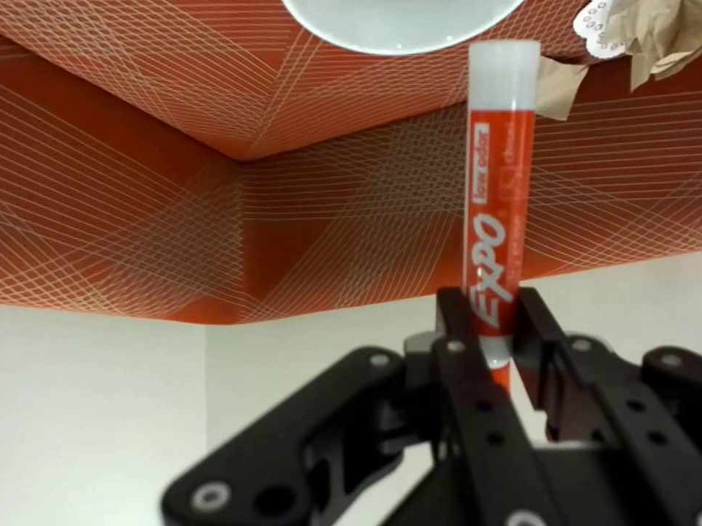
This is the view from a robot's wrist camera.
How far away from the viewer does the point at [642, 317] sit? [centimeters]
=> 102.2cm
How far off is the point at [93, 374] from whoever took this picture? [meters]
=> 1.196m
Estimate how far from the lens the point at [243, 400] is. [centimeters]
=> 145.3cm
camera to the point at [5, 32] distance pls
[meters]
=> 0.753m
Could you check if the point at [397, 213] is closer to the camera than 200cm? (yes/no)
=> yes
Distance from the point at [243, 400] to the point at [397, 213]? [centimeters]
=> 70.6cm
